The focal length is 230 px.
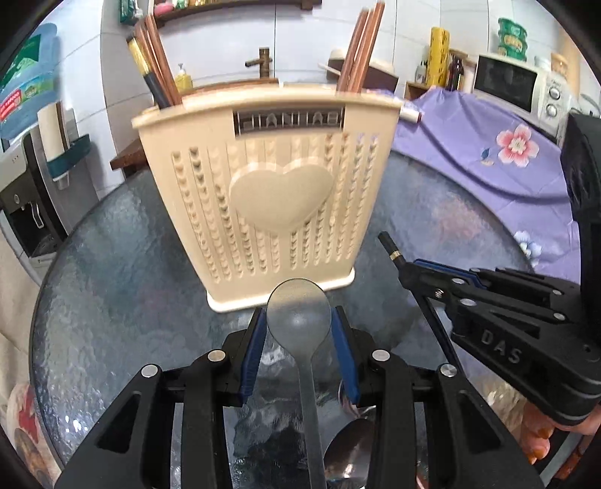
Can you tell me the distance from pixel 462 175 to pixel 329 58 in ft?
2.297

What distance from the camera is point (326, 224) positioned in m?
0.149

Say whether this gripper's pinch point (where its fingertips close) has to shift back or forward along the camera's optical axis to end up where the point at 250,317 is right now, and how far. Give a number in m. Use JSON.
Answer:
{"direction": "forward", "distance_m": 0.050}

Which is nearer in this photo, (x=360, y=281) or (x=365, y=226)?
(x=365, y=226)

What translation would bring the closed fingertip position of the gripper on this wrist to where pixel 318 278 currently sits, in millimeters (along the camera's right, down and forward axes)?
(15, -14, 59)

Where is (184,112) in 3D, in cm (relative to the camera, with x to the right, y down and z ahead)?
(-4.8, -5.9, 7.5)

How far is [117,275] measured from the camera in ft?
0.665

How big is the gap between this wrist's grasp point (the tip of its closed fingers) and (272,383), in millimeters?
61

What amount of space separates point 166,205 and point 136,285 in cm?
14.7

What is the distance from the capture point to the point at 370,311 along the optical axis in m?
0.186

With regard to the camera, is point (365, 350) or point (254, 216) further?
point (254, 216)

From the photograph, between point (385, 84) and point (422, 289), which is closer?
point (422, 289)

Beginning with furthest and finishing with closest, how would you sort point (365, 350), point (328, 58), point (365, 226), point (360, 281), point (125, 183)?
point (328, 58)
point (125, 183)
point (360, 281)
point (365, 226)
point (365, 350)

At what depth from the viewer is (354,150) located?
0.365 ft

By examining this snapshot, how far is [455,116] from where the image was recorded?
2.040 ft

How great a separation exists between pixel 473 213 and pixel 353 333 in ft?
1.206

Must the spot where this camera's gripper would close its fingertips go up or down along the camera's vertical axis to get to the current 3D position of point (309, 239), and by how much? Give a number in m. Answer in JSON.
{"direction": "up", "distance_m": 0.044}

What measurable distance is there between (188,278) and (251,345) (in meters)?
0.147

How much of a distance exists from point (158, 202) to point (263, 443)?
0.346 meters

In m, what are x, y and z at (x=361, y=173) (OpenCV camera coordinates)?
(0.035, -0.046, 0.123)

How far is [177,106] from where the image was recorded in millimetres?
111

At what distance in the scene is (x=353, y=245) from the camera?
171 mm

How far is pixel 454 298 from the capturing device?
0.330 feet

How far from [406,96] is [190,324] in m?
1.359

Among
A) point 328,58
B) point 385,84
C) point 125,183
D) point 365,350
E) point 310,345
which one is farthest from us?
point 328,58

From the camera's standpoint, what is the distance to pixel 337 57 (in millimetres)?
658

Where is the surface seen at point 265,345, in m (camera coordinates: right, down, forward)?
(-0.026, 0.070, 0.164)
